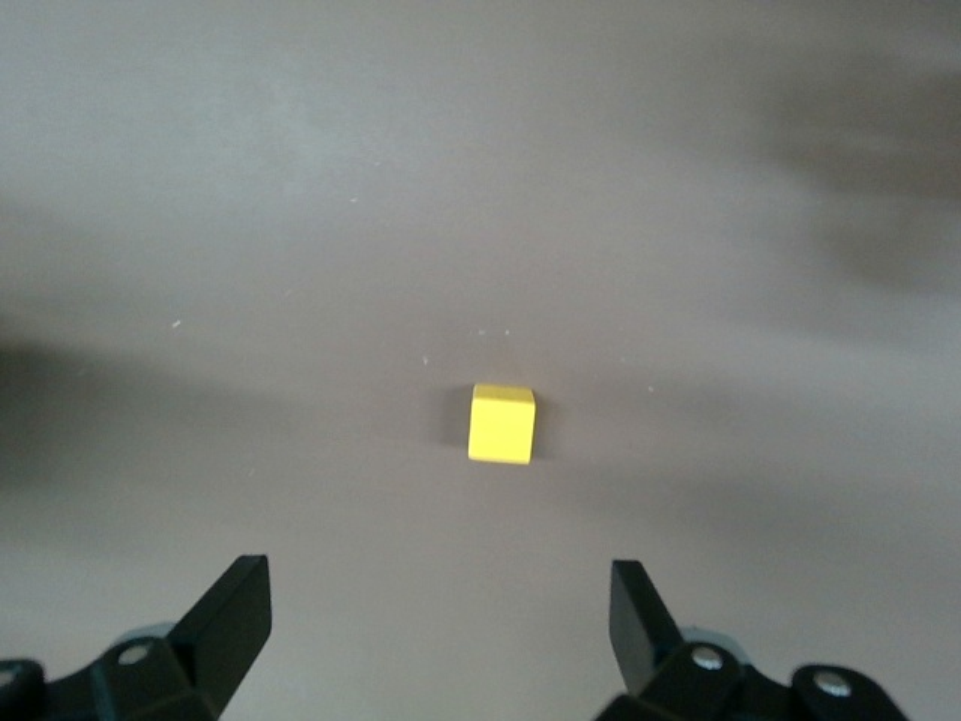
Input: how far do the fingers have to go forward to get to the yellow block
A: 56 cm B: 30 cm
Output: B
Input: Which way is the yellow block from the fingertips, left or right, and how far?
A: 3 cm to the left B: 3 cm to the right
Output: B
